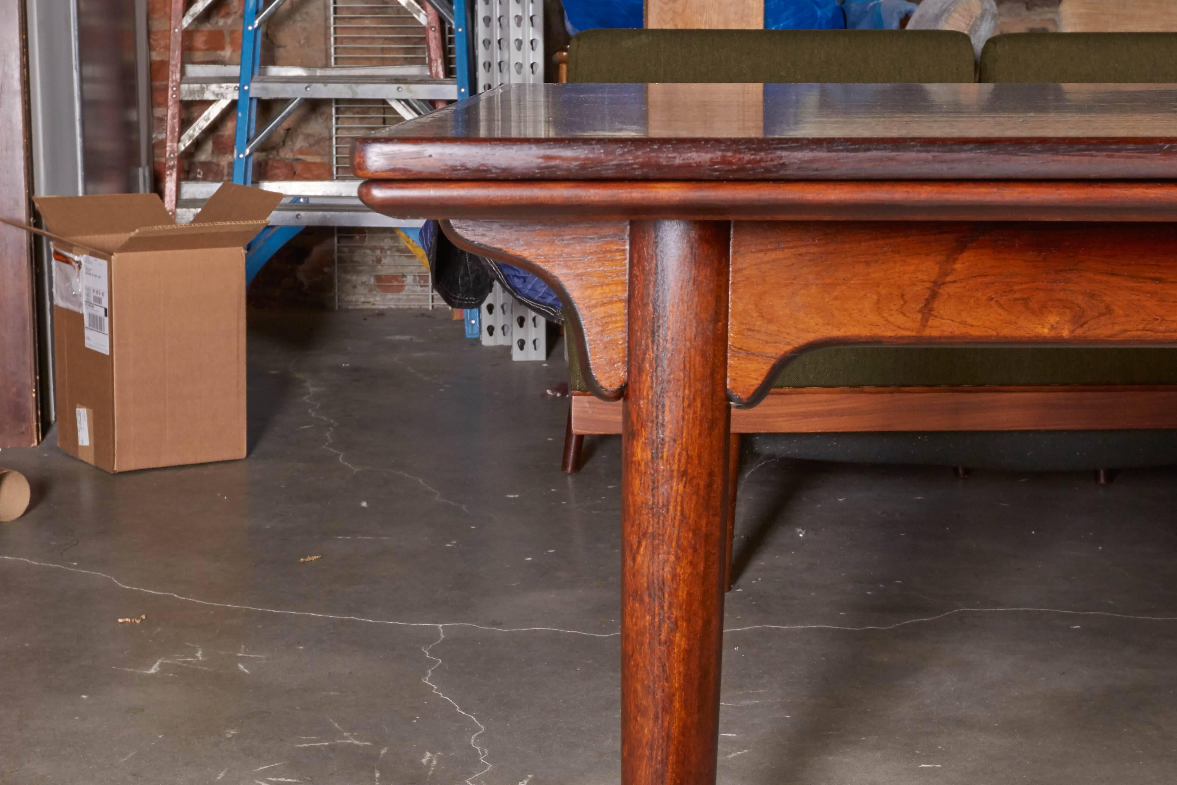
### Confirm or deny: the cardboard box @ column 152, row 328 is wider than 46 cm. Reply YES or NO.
NO

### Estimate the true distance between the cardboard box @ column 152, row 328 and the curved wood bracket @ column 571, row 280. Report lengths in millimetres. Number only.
1540

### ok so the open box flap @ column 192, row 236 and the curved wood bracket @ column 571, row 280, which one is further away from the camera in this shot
open box flap

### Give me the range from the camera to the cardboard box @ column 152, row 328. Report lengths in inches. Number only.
122.7

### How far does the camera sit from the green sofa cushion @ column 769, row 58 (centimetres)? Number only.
295.0

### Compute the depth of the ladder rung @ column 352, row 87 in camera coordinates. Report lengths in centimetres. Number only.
420.5

